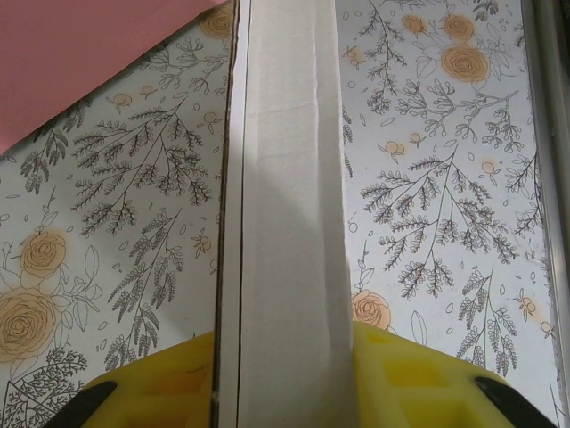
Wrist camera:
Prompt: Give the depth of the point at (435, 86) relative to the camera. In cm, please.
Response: About 27.2 centimeters.

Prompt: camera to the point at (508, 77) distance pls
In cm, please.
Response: About 27.9 centimeters.

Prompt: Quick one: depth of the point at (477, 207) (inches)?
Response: About 9.2 inches.

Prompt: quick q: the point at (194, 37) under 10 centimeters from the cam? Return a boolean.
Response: False

